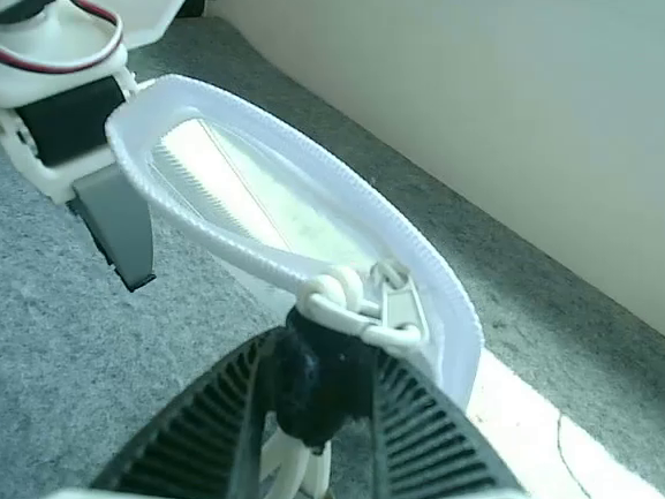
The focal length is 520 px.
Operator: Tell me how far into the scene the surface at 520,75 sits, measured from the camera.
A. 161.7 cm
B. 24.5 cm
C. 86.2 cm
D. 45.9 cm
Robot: D
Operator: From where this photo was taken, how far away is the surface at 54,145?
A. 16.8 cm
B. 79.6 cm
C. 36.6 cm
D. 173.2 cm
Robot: A
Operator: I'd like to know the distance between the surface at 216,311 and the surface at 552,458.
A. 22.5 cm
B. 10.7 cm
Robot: A
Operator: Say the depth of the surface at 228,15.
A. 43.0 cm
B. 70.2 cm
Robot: B
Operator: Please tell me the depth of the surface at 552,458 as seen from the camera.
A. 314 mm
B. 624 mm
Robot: A
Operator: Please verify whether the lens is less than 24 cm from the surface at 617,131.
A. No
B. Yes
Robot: A
